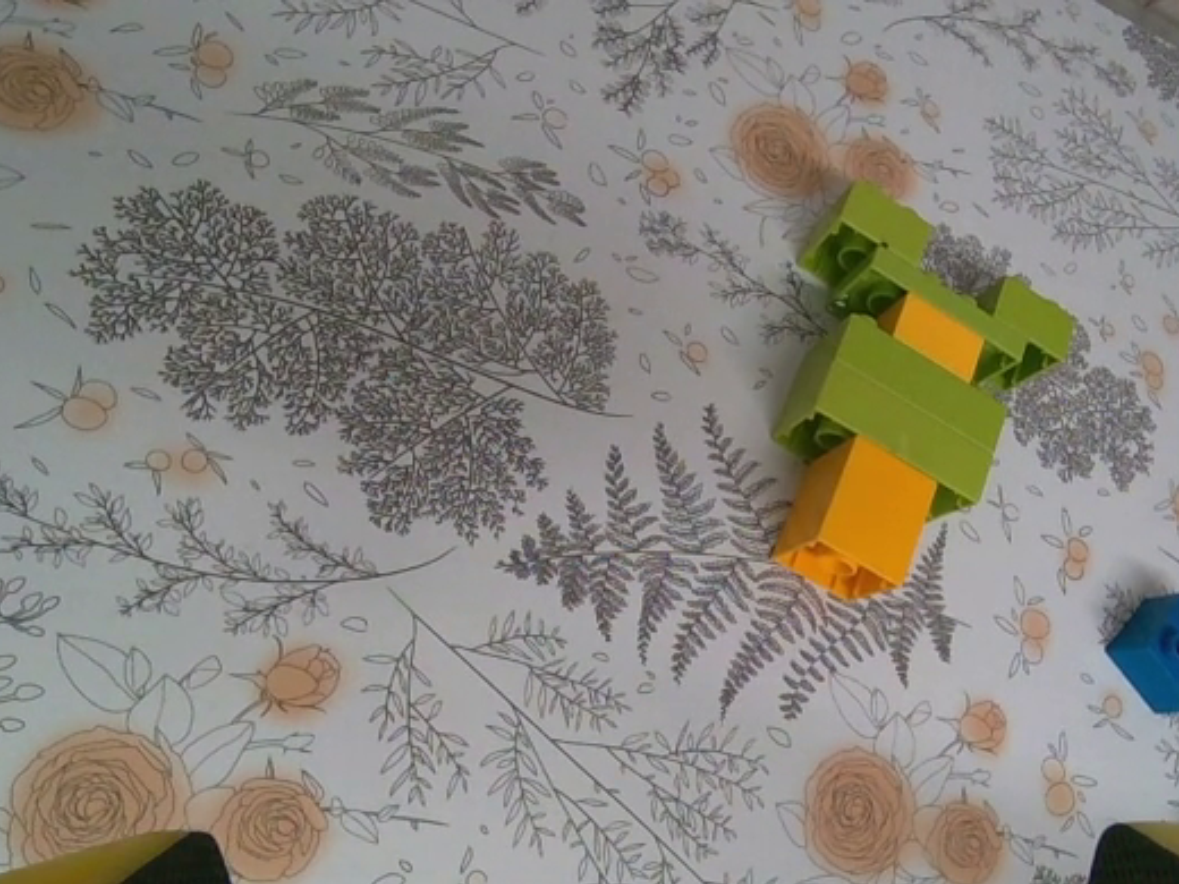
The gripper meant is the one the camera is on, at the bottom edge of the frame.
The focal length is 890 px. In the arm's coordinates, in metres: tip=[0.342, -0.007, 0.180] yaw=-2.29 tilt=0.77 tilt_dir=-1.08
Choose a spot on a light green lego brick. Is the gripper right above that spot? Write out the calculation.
Light green lego brick: pixel (867, 221)
Where the gripper would land: (462, 815)
Gap right in the picture ≈ 0.122 m
Gap up in the picture ≈ 0.190 m
Picture right, in the arm's axes = (cos(yaw), sin(yaw)) = (cos(-2.29), sin(-2.29)) = (-0.659, -0.752)
Picture up, in the arm's axes = (-sin(yaw), cos(yaw)) = (0.752, -0.659)
Move = gap right * picture right + gap up * picture up = 0.122 * (-0.659, -0.752) + 0.190 * (0.752, -0.659) = (0.062, -0.217) m
Target = tip + move = (0.342, -0.007) + (0.062, -0.217) = (0.404, -0.224) m
Length of the move = sqrt(0.062^2 + (-0.217)^2) = 0.226 m
Lined up (within 0.02 m)? 0.226 >= 0.02, so no
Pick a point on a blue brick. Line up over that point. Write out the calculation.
Blue brick: pixel (1173, 656)
Where the gripper would land: (462, 815)
Gap right in the picture ≈ 0.240 m
Gap up in the picture ≈ 0.048 m
Picture right, in the arm's axes = (cos(yaw), sin(yaw)) = (cos(-2.29), sin(-2.29)) = (-0.659, -0.752)
Picture up, in the arm's axes = (-sin(yaw), cos(yaw)) = (0.752, -0.659)
Move = gap right * picture right + gap up * picture up = 0.240 * (-0.659, -0.752) + 0.048 * (0.752, -0.659) = (-0.122, -0.212) m
Target = tip + move = (0.342, -0.007) + (-0.122, -0.212) = (0.220, -0.219) m
Length of the move = sqrt((-0.122)^2 + (-0.212)^2) = 0.245 m
Already lined up (within 0.02 m)? 0.245 >= 0.02, so no
